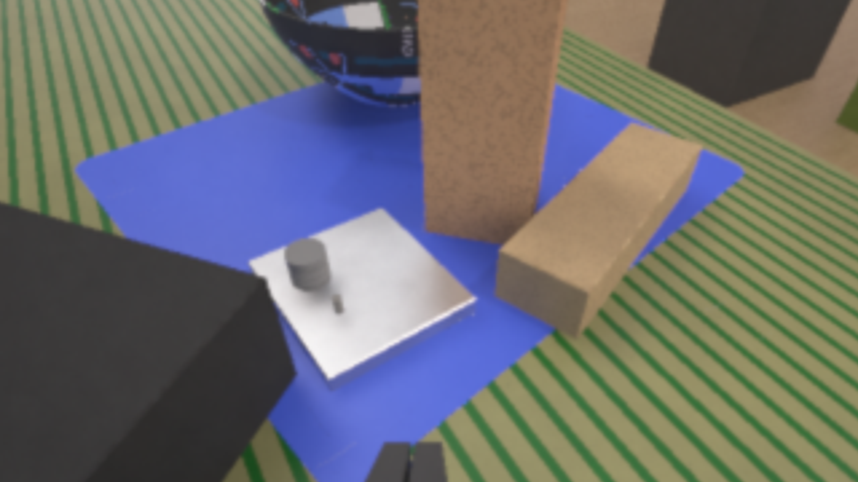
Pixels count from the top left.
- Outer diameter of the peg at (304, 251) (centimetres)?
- 1.7 cm
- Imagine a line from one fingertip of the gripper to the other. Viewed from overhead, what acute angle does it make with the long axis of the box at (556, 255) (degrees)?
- 55°
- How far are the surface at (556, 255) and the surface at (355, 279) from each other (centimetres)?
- 8.8 cm
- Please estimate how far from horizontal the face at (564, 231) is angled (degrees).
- 0°
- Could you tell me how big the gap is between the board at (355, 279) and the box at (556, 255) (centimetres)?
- 1.2 cm
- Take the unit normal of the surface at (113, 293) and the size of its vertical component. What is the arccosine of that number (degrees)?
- 0°
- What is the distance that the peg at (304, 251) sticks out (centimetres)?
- 1.5 cm
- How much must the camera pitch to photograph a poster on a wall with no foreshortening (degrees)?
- 41°
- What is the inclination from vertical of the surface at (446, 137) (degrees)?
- 0°
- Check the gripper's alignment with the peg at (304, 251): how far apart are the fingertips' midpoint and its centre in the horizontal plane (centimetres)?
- 12.4 cm
